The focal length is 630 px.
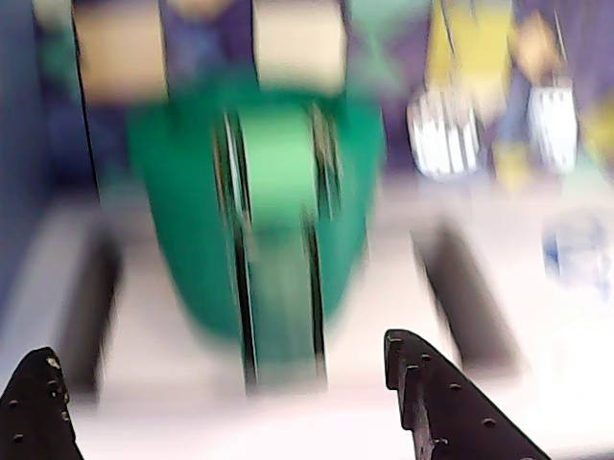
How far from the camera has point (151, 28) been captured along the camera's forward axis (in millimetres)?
397

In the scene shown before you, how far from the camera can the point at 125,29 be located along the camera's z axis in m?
0.395

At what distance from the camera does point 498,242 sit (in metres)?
0.421

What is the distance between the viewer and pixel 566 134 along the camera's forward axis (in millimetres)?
464
